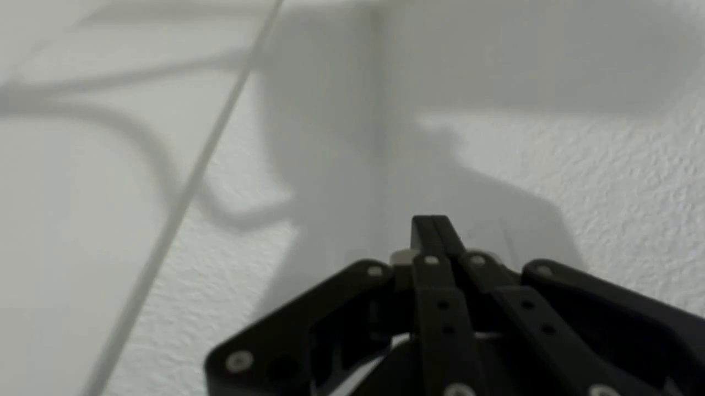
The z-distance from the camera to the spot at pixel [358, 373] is 11.4 cm.
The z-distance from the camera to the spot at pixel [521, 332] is 8.8 cm.
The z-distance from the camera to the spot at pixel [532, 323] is 9.1 cm.
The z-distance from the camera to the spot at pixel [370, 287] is 11.2 cm.
